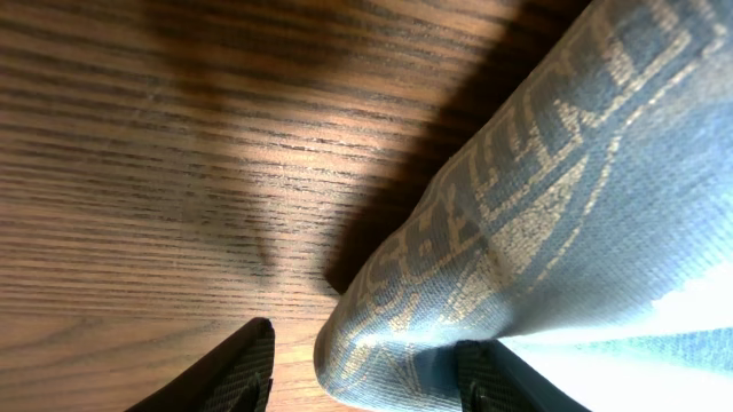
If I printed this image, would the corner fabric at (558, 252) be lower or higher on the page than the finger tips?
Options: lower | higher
higher
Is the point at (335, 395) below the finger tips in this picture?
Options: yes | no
yes
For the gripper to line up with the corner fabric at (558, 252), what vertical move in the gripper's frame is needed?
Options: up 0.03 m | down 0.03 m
up 0.03 m
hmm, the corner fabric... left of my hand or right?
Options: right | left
right
